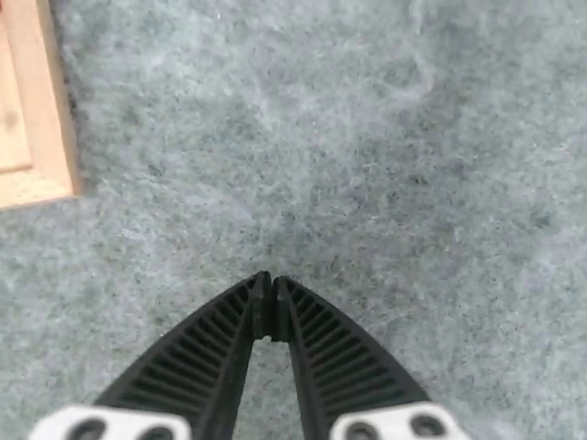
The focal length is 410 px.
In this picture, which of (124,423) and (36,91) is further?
(36,91)

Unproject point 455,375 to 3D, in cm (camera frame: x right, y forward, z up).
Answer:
(5.3, 14.4, -5.4)

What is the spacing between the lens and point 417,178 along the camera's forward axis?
0.465ft

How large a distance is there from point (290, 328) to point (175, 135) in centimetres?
7.1

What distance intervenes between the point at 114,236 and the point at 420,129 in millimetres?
107

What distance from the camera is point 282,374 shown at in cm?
13.7

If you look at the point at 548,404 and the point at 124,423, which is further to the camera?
the point at 548,404

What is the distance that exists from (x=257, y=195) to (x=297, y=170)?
0.051ft

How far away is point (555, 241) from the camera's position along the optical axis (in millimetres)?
148

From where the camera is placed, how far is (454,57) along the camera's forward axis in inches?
5.63

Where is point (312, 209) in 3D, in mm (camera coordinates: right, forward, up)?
(3, 138, 4)

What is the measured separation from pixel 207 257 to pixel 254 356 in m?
0.036

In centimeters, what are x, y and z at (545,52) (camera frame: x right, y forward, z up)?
(8.6, 14.7, 6.0)

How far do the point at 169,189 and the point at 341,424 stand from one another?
9.0 cm

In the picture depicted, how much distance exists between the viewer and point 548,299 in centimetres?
14.8

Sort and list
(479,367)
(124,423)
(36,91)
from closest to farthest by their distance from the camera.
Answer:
(124,423) → (36,91) → (479,367)

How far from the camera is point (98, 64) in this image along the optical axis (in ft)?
0.427

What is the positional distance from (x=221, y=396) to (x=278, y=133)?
0.273ft

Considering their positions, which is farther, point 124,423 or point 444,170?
point 444,170

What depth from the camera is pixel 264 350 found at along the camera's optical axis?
0.446ft

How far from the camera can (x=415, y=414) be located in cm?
7.6

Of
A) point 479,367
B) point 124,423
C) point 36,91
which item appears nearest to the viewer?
point 124,423

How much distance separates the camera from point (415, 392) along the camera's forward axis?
8.2 cm
